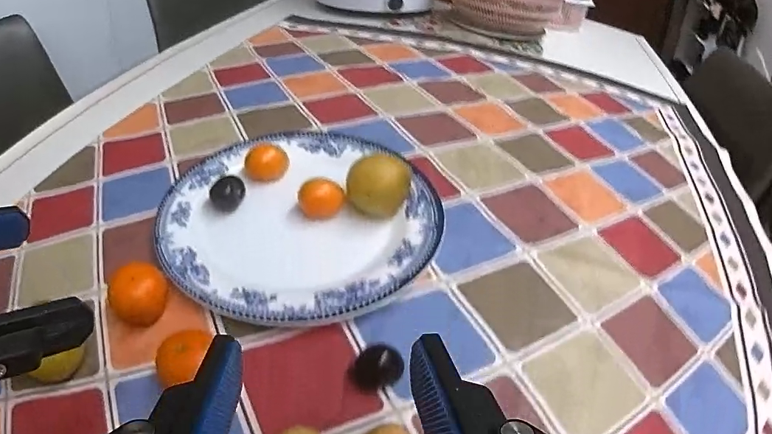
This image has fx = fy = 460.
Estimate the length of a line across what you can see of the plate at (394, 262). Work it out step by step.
Actual span ≈ 21.3 cm
Edges: (153, 233), (444, 225)
Span in the image = sqrt((444 - 153)^2 + (233 - 225)^2) = 291 px
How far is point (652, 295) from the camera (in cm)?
28.2
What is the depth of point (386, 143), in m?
0.44
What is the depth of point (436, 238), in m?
0.31
